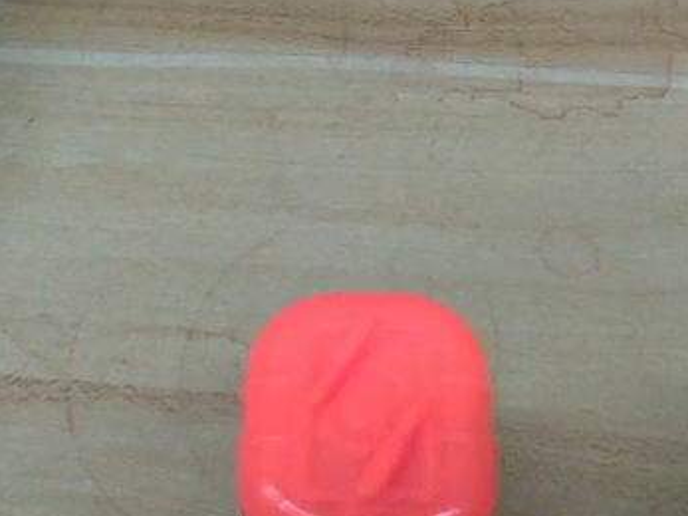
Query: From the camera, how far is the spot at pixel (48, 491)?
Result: About 4.3 inches.
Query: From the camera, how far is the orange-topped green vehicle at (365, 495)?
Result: About 2.7 inches.
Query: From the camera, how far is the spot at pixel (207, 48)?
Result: About 6.2 inches.
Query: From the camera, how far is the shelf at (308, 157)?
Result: About 5.5 inches.
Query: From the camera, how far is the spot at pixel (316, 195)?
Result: About 5.3 inches.
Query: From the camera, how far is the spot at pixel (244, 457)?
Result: About 2.9 inches.
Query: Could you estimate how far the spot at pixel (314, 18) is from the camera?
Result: About 6.3 inches.
